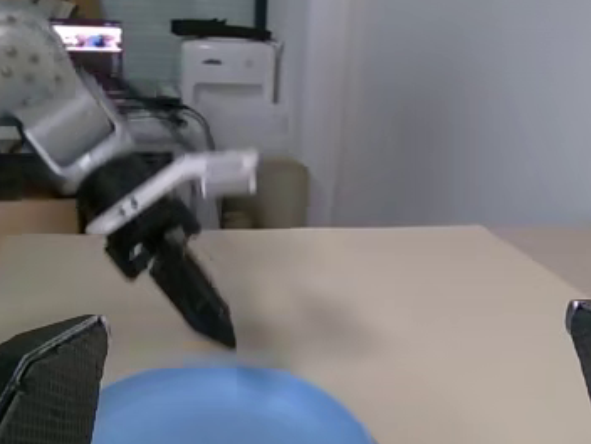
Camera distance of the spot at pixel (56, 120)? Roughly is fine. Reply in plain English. Close to 44 centimetres.
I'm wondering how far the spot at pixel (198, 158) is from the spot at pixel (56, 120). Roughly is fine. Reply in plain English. They're about 10 centimetres apart.
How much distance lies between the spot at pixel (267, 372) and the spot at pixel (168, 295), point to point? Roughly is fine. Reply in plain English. About 9 centimetres.
